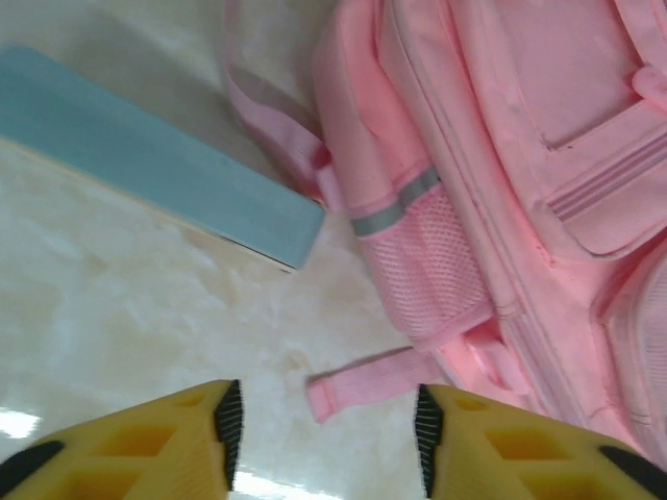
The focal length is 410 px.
**Question:** Camera distance of pixel column 515, row 125?
**Answer:** 18.0 cm

**Question:** How far does the camera sit from pixel column 170, row 185?
**Answer:** 16.8 cm

**Question:** Need to know the nearer one: pixel column 424, row 470 or pixel column 641, row 134.
**Answer:** pixel column 424, row 470

**Question:** Next: pixel column 581, row 432 or pixel column 145, row 99, which is closer to the camera?
**Answer:** pixel column 581, row 432

**Question:** Between pixel column 418, row 268 and pixel column 581, row 432, how far is it?
**Answer:** 14.2 cm

